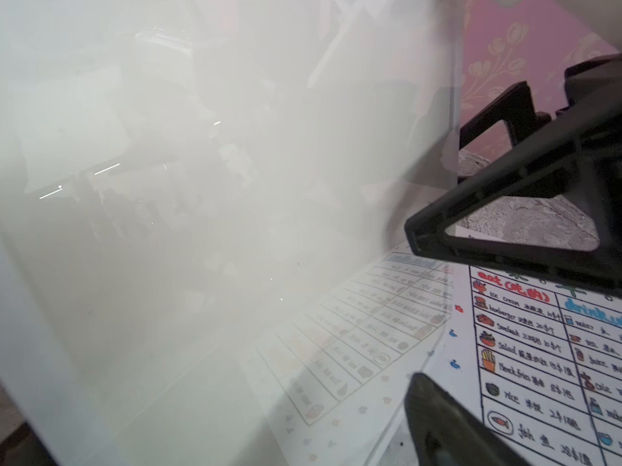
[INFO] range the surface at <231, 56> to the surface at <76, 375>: 0.083 m
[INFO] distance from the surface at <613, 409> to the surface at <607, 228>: 0.228 m
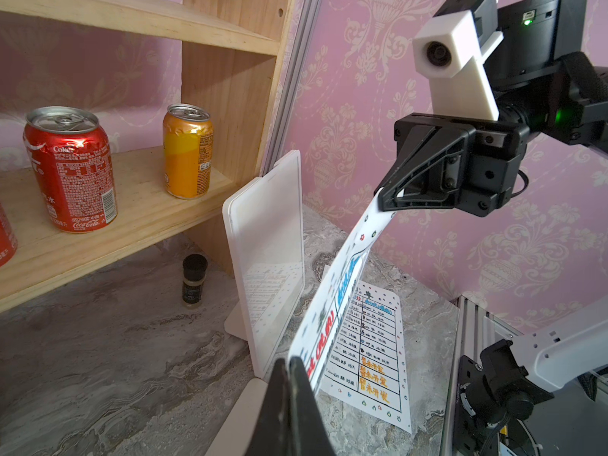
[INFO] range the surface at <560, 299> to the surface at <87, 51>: 1.089 m
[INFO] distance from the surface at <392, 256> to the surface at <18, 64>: 0.905 m
